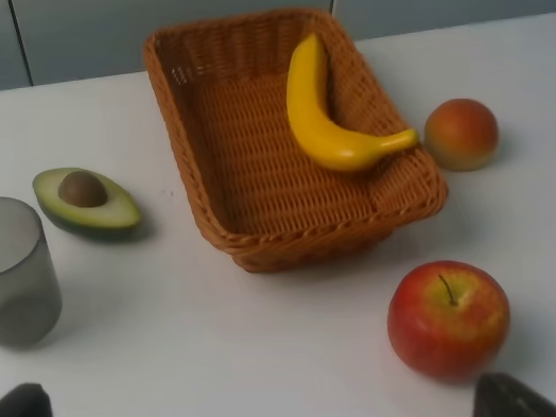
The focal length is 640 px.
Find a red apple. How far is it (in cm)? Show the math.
Position in the image: (449, 317)
Edges: (421, 372), (474, 267)
Span in the image = √((474 - 421)² + (372 - 267)²) = 118 px
Actual span ≈ 8.1 cm
Depth = focal length · actual span / span in the image = 640 · 8.1 / 118 = 43.9 cm
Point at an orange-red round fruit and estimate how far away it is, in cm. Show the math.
Position in the image: (463, 134)
Edges: (462, 99), (462, 171)
Span in the image = 171 - 99 = 72 px
Actual span ≈ 6.6 cm
Depth = focal length · actual span / span in the image = 640 · 6.6 / 72 = 58.7 cm
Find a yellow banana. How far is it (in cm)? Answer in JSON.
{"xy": [322, 114], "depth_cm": 56.7}
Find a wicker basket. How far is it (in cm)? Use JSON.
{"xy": [317, 245], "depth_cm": 46.4}
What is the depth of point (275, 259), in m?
0.492
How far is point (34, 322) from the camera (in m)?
0.452
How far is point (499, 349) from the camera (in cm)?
43.2
